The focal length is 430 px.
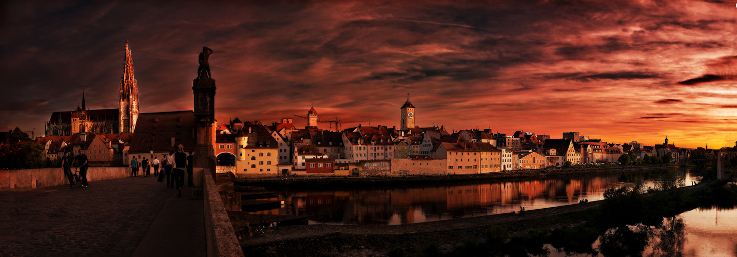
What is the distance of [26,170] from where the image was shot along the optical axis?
1385 centimetres

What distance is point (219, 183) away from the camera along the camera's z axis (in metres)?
11.4

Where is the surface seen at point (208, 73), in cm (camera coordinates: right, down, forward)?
(-513, -177, 1365)

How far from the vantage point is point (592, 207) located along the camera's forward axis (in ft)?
113

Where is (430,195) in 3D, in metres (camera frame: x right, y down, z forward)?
(7.62, 8.25, 52.38)

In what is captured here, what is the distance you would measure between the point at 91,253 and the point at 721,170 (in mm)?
81693

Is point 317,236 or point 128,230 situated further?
point 317,236

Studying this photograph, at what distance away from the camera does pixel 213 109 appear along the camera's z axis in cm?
1333

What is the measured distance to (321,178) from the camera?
206 ft

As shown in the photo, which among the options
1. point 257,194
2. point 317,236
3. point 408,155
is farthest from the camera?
point 408,155

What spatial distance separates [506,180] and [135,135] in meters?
59.5

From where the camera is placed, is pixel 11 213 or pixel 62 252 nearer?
pixel 62 252

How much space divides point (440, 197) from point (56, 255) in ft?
155

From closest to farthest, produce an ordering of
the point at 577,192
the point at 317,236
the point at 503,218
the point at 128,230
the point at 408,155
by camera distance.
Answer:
the point at 128,230 < the point at 317,236 < the point at 503,218 < the point at 577,192 < the point at 408,155

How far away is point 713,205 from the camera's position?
4553 cm

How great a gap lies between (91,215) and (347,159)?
70.7 meters

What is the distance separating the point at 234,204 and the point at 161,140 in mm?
55474

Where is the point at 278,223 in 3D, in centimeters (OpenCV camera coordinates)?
(-549, 577, 2591)

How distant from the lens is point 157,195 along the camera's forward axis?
1295cm

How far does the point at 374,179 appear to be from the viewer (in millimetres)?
64812

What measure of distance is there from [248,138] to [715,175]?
234ft

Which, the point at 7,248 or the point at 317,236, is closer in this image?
the point at 7,248

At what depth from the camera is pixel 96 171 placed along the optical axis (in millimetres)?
18984
